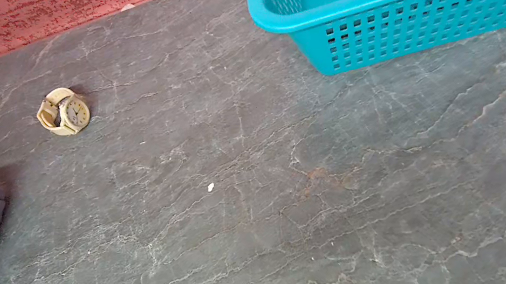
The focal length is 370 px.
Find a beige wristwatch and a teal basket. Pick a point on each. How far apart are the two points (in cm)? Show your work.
Beige wristwatch: at (64, 111), depth ≈ 38.2 cm
Teal basket: at (475, 14), depth ≈ 29.1 cm
Difference across the image ≈ 38.9 cm
Depth difference = 38.2 - 29.1 = 9.1 cm
Straight-line distance = sqrt(difference across the image^2 + depth difference^2) = sqrt(38.9^2 + 9.1^2) = 40.0 cm
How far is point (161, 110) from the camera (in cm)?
38.8
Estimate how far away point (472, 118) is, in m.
0.295
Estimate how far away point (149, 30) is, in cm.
45.5
